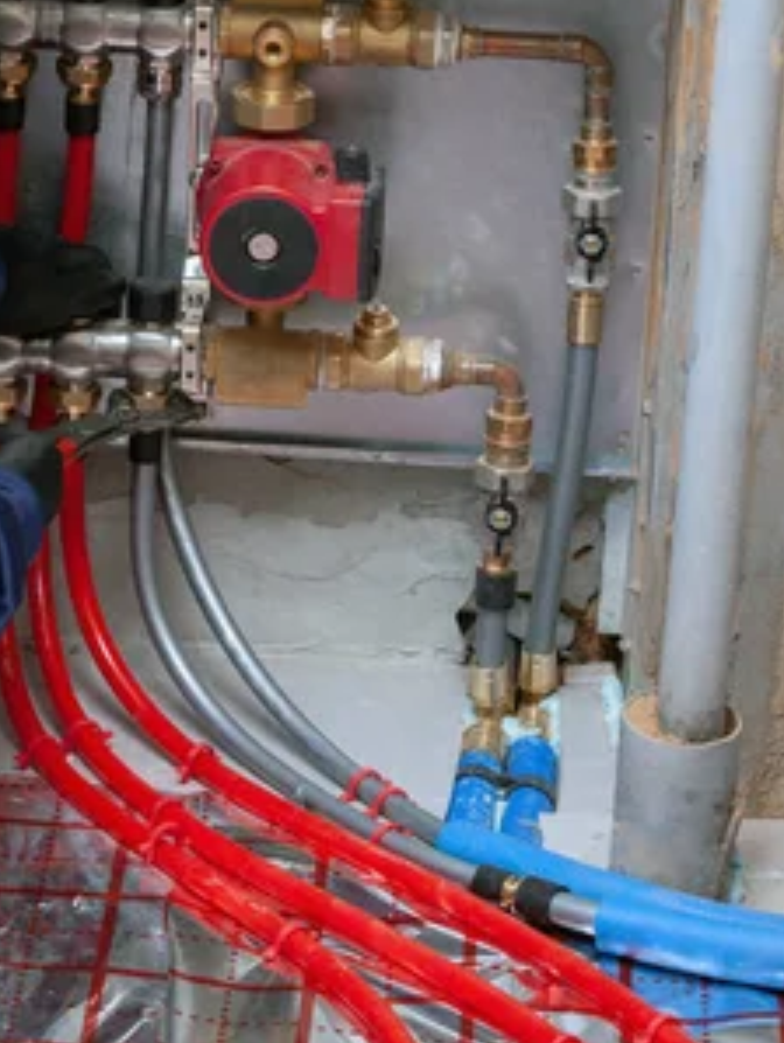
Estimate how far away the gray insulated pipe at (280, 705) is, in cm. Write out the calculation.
Edges: (142, 462), (453, 876)
Actual size ≈ 42.2 cm
Size in the image = √((453 − 142)² + (876 − 462)²) = 518 px
Focal length ≈ 2680 px
Distance from the camera = focal length × actual size / size in the image = 2680 × 42.2 / 518 = 218.3 cm
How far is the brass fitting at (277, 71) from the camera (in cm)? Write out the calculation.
Edges: (273, 20), (273, 135)
Actual size ≈ 9.2 cm
Size in the image = 135 − 20 = 115 px
Distance from the camera = focal length × actual size / size in the image = 2680 × 9.2 / 115 = 214.4 cm
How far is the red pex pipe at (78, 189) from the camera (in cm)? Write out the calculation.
Edges: (84, 134), (73, 243)
Actual size ≈ 9.1 cm
Size in the image = √((84 − 73)² + (243 − 134)²) = 110 px
Distance from the camera = focal length × actual size / size in the image = 2680 × 9.1 / 110 = 221.7 cm
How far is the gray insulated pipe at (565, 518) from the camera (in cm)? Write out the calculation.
Edges: (585, 344), (540, 654)
Actual size ≈ 25.9 cm
Size in the image = √((585 − 540)² + (654 − 344)²) = 313 px
Distance from the camera = focal length × actual size / size in the image = 2680 × 25.9 / 313 = 221.8 cm
